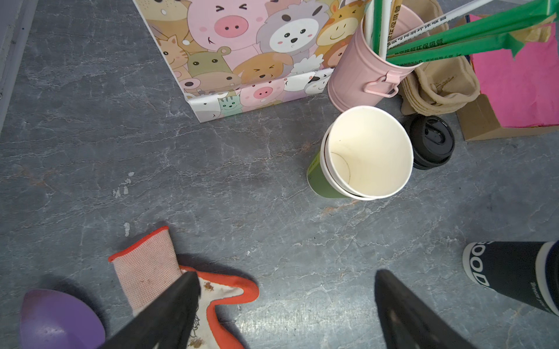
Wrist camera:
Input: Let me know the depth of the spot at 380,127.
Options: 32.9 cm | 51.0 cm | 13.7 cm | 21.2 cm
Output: 21.2 cm
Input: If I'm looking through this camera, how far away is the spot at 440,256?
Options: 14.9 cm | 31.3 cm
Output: 31.3 cm
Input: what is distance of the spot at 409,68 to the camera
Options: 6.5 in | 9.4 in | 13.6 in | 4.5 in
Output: 9.4 in
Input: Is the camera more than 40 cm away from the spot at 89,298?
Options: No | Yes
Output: No
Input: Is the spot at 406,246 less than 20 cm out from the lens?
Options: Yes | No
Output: No
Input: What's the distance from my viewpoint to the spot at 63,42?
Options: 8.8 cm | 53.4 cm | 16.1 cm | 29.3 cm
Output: 29.3 cm
